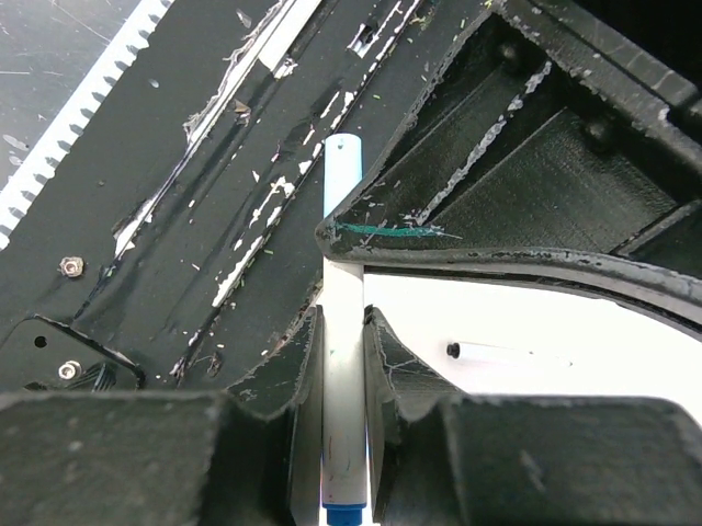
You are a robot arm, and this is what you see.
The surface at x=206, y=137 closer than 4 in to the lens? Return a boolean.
False
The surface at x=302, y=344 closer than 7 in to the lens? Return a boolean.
True
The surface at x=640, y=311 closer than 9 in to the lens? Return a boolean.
True
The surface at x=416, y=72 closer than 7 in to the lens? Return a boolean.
False
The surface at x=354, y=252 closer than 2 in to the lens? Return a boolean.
False
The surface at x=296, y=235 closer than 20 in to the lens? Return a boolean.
True
